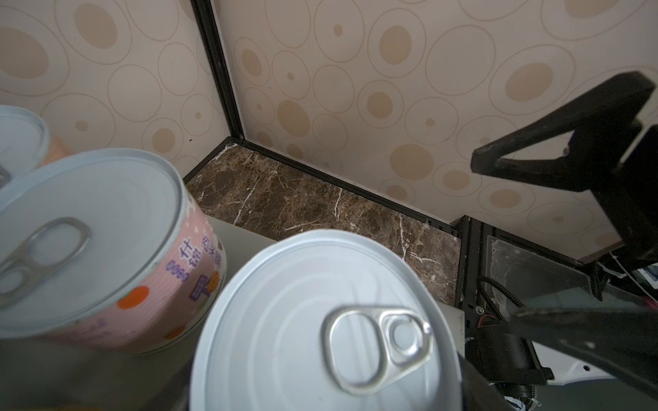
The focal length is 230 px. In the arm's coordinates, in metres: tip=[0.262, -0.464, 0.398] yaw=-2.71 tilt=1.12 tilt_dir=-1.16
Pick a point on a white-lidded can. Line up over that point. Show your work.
White-lidded can: pixel (325, 333)
Where the gripper would land: (323, 338)
Error right in the picture ≈ 0.000 m
Error up in the picture ≈ -0.003 m
Picture right, in the arm's axes = (cos(yaw), sin(yaw)) = (cos(-2.71), sin(-2.71)) = (-0.908, -0.418)
Picture up, in the arm's axes = (-sin(yaw), cos(yaw)) = (0.418, -0.908)
Move = error right · picture right + error up · picture up = 0.000 · (-0.908, -0.418) + (-0.003) · (0.418, -0.908) = (-0.001, 0.003) m
Goal = tip + move = (0.262, -0.464) + (-0.001, 0.003) = (0.261, -0.461) m
Length of the move = √((-0.001)² + 0.003²) = 0.003 m
Lined up before the move (within 0.02 m)? 0.003 < 0.02, so yes
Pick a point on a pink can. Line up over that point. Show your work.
Pink can: pixel (113, 257)
Where the gripper would land: (323, 338)
Error right in the picture ≈ -0.076 m
Error up in the picture ≈ 0.019 m
Picture right, in the arm's axes = (cos(yaw), sin(yaw)) = (cos(-2.71), sin(-2.71)) = (-0.908, -0.418)
Picture up, in the arm's axes = (-sin(yaw), cos(yaw)) = (0.418, -0.908)
Move = error right · picture right + error up · picture up = -0.076 · (-0.908, -0.418) + 0.019 · (0.418, -0.908) = (0.077, 0.015) m
Goal = tip + move = (0.262, -0.464) + (0.077, 0.015) = (0.339, -0.449) m
Length of the move = √(0.077² + 0.015²) = 0.078 m
Lined up before the move (within 0.02 m)? 0.078 ≥ 0.02, so no
